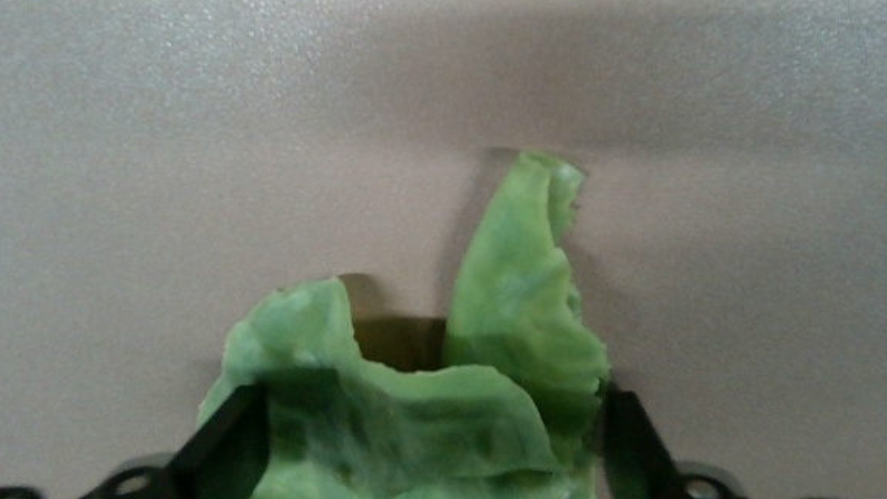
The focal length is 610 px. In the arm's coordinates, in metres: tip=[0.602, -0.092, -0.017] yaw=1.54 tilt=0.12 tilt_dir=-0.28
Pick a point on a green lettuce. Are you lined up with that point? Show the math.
Green lettuce: pixel (461, 460)
Going straight down, the gripper lands at: (437, 422)
Gap right in the picture ≈ 0.009 m
Gap up in the picture ≈ 0.009 m, after correcting for the viewing angle (in raw pixels, the point is below the landing spot)
Picture right, in the arm's axes = (cos(yaw), sin(yaw)) = (cos(1.54), sin(1.54)) = (0.031, 1.000)
Picture up, in the arm's axes = (-sin(yaw), cos(yaw)) = (-1.000, 0.031)
Move = gap right * picture right + gap up * picture up = 0.009 * (0.031, 1.000) + 0.009 * (-1.000, 0.031) = (-0.009, 0.009) m
New position = tip + move = (0.602, -0.092) + (-0.009, 0.009) = (0.593, -0.083) m
Distance to move = sqrt((-0.009)^2 + 0.009^2) = 0.013 m
Lined up (within 0.02 m)? 0.013 < 0.02, so yes
